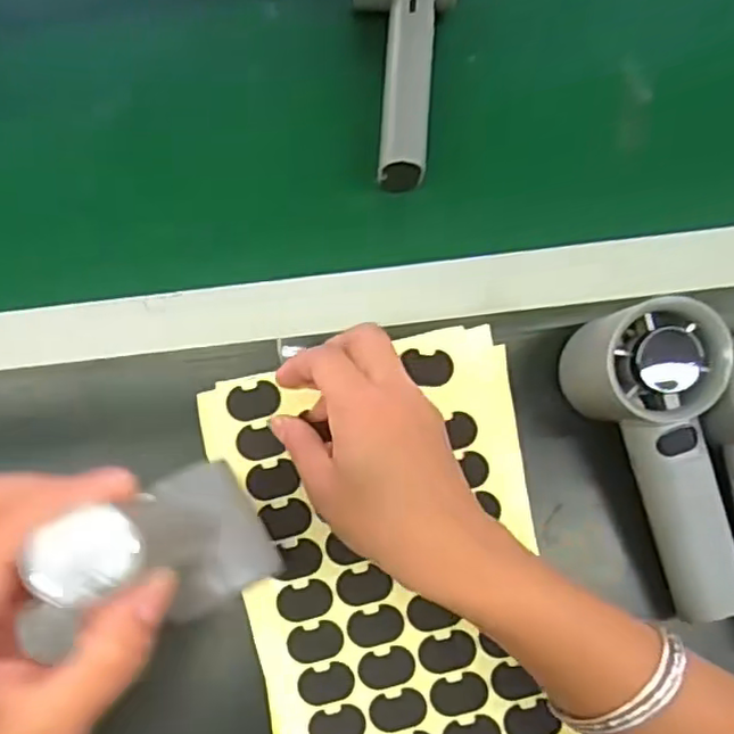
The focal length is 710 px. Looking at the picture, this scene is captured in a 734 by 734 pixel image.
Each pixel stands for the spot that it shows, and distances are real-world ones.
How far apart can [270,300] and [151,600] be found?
234 millimetres

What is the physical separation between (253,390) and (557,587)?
0.179 m

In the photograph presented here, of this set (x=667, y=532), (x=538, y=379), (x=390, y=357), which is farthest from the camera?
(x=538, y=379)

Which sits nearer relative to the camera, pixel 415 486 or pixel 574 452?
pixel 415 486

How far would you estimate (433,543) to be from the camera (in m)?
0.302

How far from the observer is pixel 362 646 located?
35.4 centimetres

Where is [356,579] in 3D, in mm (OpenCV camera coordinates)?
(-5, 112, 362)

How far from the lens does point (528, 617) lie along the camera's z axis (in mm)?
305

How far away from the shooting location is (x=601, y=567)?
395 mm

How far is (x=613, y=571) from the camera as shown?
39.7 cm

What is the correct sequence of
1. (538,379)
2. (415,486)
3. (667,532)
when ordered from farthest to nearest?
(538,379) → (667,532) → (415,486)

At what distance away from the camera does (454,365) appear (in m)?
0.398

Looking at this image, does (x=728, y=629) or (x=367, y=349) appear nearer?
(x=367, y=349)

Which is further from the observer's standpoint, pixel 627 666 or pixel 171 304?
pixel 171 304

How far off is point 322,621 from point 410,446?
11.5 cm

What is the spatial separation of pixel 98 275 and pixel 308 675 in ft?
1.002

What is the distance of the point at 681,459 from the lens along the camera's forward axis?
0.367 m

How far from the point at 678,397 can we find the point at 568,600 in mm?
113

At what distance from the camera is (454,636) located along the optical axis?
36.1 cm

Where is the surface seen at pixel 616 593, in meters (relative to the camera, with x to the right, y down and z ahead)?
(0.132, 0.124, 0.392)

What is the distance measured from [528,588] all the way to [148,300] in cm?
25.1

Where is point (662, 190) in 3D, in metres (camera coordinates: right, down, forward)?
(0.246, -0.143, 0.697)

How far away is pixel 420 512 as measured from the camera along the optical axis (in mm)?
302
